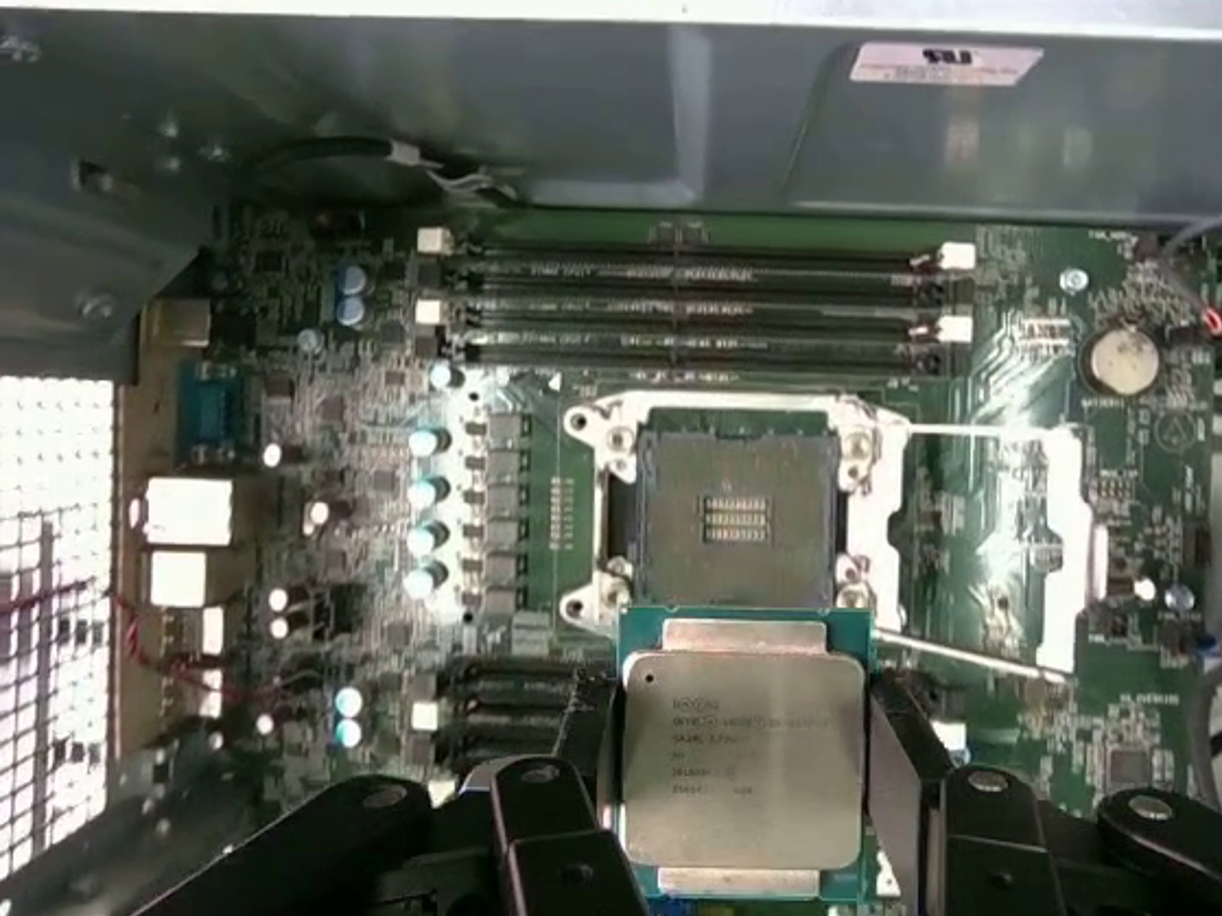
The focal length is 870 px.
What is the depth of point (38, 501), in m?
0.200
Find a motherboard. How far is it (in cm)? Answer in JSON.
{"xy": [521, 425], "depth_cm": 25.8}
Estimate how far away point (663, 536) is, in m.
0.258
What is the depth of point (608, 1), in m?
0.111
